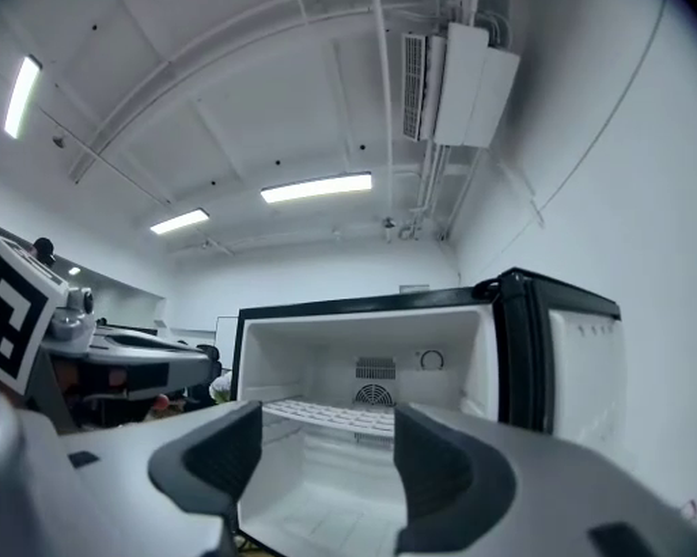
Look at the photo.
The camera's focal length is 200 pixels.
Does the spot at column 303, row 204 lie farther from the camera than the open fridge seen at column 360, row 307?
Yes

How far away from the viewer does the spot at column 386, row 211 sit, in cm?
302.7 centimeters

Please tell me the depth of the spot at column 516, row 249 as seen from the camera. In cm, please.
161.1 centimeters

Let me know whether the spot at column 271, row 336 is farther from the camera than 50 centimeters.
No

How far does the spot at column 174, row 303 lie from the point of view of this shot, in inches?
140.1 inches

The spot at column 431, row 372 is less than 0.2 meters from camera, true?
No

